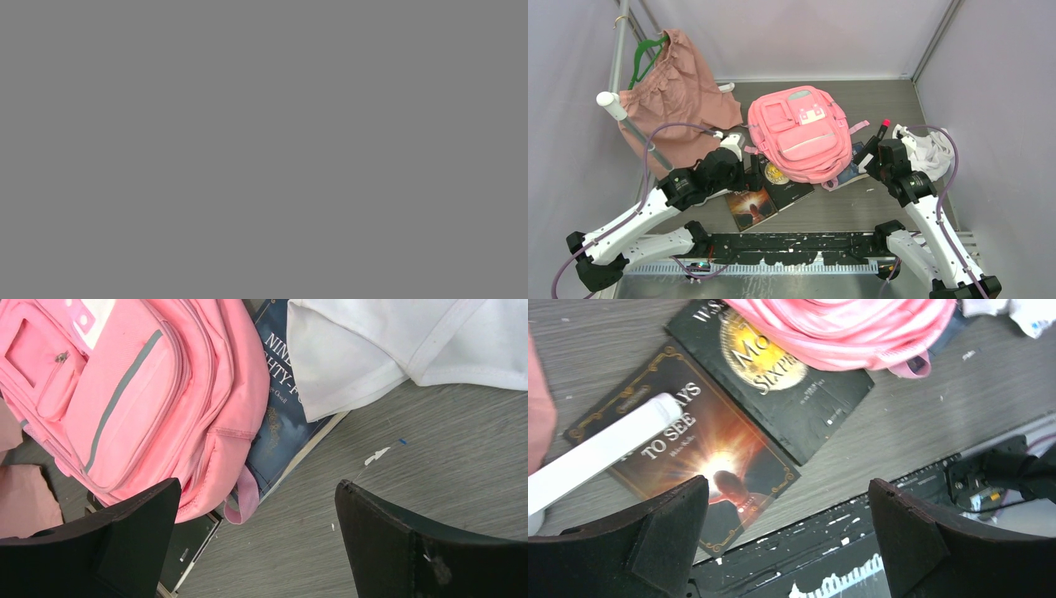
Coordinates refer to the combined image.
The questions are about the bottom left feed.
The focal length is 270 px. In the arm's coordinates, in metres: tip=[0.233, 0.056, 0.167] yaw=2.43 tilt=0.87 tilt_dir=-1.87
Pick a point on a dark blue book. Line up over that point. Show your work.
Dark blue book: at (283, 436)
Where the gripper would land: (321, 455)
Offset right in the picture ≈ -0.033 m
Offset up in the picture ≈ 0.022 m
Picture right, in the arm's axes = (cos(yaw), sin(yaw)) = (cos(2.43), sin(2.43)) = (-0.757, 0.653)
Picture up, in the arm's axes = (-sin(yaw), cos(yaw)) = (-0.653, -0.757)
Move = offset right × picture right + offset up × picture up = -0.033 × (-0.757, 0.653) + 0.022 × (-0.653, -0.757) = (0.011, -0.038) m
New position = tip + move = (0.233, 0.056) + (0.011, -0.038) = (0.244, 0.018) m
Distance to move = √(0.011² + (-0.038)²) = 0.040 m
Already lined up (within 0.02 m)? 0.040 ≥ 0.02, so no
